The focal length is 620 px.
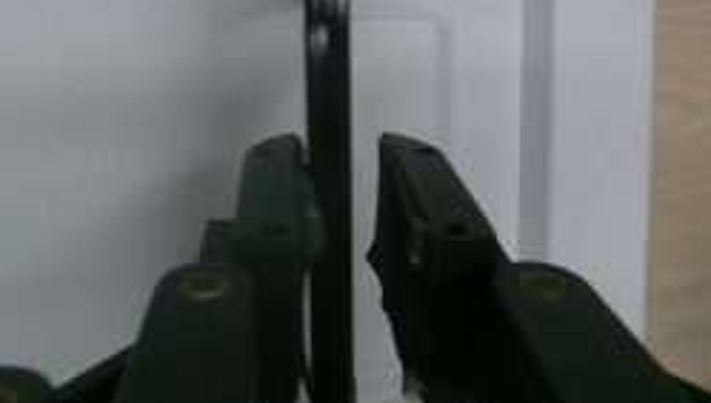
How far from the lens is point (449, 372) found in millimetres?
85

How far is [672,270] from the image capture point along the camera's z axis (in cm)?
39.3

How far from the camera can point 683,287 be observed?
0.40m

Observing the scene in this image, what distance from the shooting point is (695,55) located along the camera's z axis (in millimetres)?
371

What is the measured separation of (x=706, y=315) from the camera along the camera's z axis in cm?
41.0

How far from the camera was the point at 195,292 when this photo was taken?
70 mm

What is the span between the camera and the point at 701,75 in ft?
1.23

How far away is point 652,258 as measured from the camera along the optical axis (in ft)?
1.26

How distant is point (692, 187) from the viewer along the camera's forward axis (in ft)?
1.27
